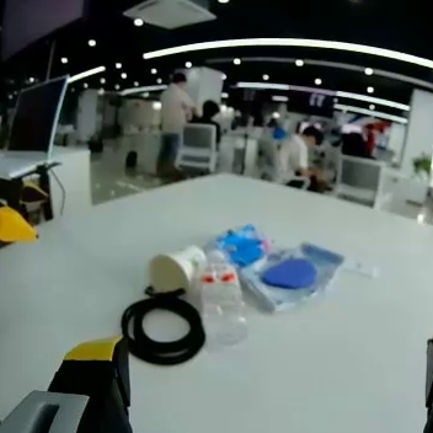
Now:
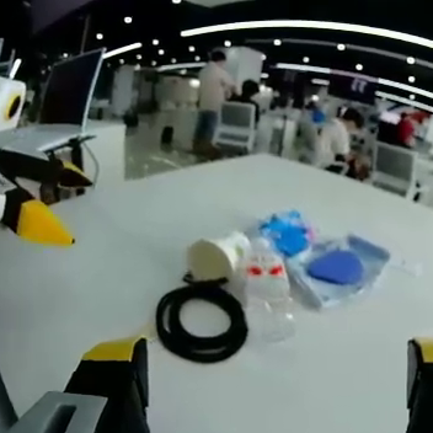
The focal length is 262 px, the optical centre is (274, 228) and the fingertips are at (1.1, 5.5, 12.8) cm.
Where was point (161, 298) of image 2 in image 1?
[126, 309]
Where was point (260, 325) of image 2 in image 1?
[215, 329]
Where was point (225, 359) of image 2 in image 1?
[185, 362]
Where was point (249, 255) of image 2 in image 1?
[203, 266]
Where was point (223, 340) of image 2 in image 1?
[183, 344]
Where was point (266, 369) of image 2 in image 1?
[224, 370]
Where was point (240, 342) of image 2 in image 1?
[199, 346]
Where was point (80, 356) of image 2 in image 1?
[62, 356]
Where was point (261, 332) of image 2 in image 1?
[216, 335]
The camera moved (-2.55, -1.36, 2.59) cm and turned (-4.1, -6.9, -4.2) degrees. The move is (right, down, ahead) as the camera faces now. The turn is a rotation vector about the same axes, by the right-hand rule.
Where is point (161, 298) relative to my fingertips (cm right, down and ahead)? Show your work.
Same point in image 1: (126, 309)
Lens distortion: too large to triangulate
Depth ≈ 29.1 cm
Right of the camera ≈ -13.8 cm
Down from the camera ≈ 8.6 cm
Offset = (right, down, depth) − fingertips = (-13.8, 8.6, 29.1) − (1.1, 5.5, 12.8) = (-14.9, 3.1, 16.3) cm
Would the fingertips close on that exact spot? no
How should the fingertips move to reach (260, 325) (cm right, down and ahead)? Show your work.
Same point in image 1: (215, 329)
Lens distortion: too large to triangulate
Depth ≈ 26.8 cm
Right of the camera ≈ -1.6 cm
Down from the camera ≈ 10.5 cm
Offset = (right, down, depth) − fingertips = (-1.6, 10.5, 26.8) − (1.1, 5.5, 12.8) = (-2.7, 5.0, 14.0) cm
Would the fingertips close on that exact spot? no
